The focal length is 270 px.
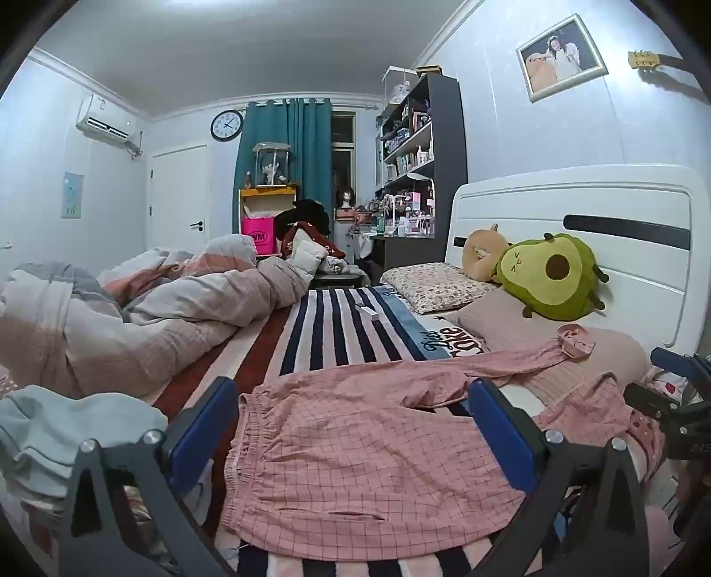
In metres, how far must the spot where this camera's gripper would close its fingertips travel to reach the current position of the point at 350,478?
0.268

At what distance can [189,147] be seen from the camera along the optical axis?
2.539m

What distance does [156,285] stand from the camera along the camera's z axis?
2.143 ft

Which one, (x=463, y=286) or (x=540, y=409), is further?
(x=463, y=286)

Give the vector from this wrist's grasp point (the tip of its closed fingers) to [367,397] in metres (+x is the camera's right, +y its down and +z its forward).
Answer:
(0.028, 0.150, 0.351)

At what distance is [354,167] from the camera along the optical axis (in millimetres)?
3007

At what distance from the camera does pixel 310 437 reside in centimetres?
38.3

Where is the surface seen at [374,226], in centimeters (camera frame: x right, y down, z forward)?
(23.6, -76.5, 282.4)

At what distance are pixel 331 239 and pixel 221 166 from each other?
163.9 centimetres

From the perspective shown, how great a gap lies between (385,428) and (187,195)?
3417 mm

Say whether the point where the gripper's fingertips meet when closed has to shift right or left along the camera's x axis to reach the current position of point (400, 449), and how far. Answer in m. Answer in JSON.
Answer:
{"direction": "right", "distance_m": 0.071}

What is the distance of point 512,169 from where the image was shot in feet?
3.744

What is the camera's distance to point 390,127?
236.7 centimetres

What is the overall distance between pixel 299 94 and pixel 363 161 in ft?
3.938

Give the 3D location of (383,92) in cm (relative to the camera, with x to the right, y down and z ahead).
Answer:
(38.2, -252.2, 263.5)

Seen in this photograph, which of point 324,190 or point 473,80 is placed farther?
point 324,190

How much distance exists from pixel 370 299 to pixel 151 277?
0.921 meters

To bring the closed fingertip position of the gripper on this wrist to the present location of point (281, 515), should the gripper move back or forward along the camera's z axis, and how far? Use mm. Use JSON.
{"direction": "forward", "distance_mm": 96}

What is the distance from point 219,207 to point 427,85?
2.549 metres

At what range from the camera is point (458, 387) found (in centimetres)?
50.1

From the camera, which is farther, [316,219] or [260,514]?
[316,219]

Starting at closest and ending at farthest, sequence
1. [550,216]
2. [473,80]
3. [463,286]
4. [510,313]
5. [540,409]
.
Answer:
[540,409] → [510,313] → [550,216] → [463,286] → [473,80]

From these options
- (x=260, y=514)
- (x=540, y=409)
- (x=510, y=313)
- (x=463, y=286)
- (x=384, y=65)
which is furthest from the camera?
(x=384, y=65)

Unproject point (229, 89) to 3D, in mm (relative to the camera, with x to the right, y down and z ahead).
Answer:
(-1430, -2436, 2232)

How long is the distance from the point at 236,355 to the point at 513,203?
125.9 cm

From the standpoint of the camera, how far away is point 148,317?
56.0 centimetres

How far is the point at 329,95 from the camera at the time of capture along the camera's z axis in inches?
103.21
